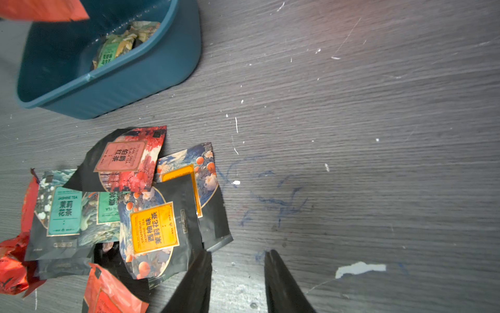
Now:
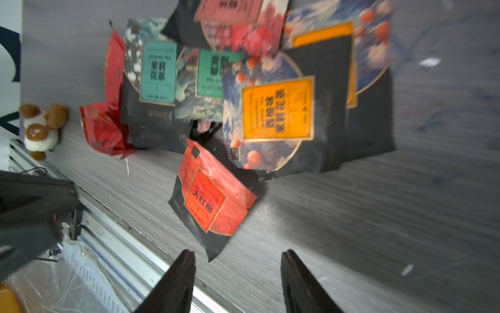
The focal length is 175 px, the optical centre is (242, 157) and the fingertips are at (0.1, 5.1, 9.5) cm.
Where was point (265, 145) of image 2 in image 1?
[150, 255]
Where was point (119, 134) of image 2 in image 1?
[24, 271]
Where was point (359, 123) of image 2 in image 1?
[207, 226]
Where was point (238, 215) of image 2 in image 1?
out of view
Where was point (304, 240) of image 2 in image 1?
out of view
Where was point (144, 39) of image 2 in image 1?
[55, 185]
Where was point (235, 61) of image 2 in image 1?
[127, 193]
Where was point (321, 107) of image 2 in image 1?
[179, 221]
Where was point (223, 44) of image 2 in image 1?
[113, 186]
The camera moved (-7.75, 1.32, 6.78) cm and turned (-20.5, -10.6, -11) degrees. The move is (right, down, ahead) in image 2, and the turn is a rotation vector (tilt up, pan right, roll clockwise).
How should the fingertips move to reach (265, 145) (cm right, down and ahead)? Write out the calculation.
In image 1: (150, 255)
Lens distortion: small
Corrected for the turn = (150, 255) rotated by (20.5, 10.6, 11) degrees = (187, 167)
Parallax in x = 187 - 265 = -78 px
Pixels from centre = 187 - 242 = -55 px
Depth = (focal length * move right - pixels from centre * move ahead) / parallax = (175 * (-7.75) - (-55) * 6.78) / (-78) = (-1356.25 - (-372.9)) / (-78) = -983.35 / (-78) = 12.6 cm
Right of the camera = (x - centre x) * depth / focal length = (265 - 242) * 12.6 / 175 = 1.7 cm
Down from the camera = (y - centre y) * depth / focal length = (145 - 157) * 12.6 / 175 = -0.9 cm
Offset = (right, down, depth) - fingertips = (1.7, -0.9, 12.6) - (0.1, 5.1, 9.5) = (1.6, -6.0, 3.1) cm
Between the fingers? no
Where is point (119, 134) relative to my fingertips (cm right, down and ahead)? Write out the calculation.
In image 1: (24, 271)
Lens distortion: small, but non-square pixels can throw off triangulation
Depth ≈ 19.1 cm
Right of the camera ≈ -13.5 cm
Down from the camera ≈ -2.3 cm
Offset = (right, down, depth) - fingertips = (-13.5, -2.3, 19.1) - (0.1, 5.1, 9.5) = (-13.6, -7.4, 9.6) cm
Between the fingers? no
